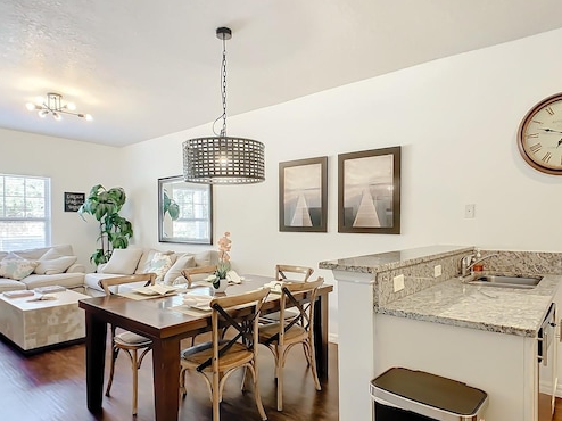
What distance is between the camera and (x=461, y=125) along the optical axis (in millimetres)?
3116

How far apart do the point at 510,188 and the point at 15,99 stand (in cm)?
504

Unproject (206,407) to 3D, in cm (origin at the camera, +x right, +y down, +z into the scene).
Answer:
(-52, 138, 252)

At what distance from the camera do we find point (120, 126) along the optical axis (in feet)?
18.1

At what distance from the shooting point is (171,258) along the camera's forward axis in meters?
5.24

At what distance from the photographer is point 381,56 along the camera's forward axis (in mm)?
3149

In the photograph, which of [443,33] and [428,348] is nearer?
[428,348]

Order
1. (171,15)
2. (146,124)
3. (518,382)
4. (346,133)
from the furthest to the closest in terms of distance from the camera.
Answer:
(146,124) > (346,133) > (171,15) > (518,382)

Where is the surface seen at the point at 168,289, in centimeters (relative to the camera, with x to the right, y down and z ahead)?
(-86, 61, 284)

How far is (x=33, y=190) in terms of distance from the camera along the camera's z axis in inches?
238

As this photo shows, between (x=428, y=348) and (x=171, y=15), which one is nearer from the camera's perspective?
(x=428, y=348)

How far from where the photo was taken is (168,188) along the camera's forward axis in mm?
5981

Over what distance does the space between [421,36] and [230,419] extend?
9.91ft

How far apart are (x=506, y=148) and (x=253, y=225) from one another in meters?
2.86

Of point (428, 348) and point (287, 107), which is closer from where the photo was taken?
point (428, 348)

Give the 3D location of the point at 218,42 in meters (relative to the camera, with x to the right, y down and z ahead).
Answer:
(-0.47, -1.26, 2.89)

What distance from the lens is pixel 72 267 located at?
19.1 ft

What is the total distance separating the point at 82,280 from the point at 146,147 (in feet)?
7.84

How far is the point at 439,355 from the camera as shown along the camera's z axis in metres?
1.53

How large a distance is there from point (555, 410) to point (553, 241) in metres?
1.17

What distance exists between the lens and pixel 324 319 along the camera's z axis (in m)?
3.08

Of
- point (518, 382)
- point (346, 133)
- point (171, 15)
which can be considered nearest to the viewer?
point (518, 382)

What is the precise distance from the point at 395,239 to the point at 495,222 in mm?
855
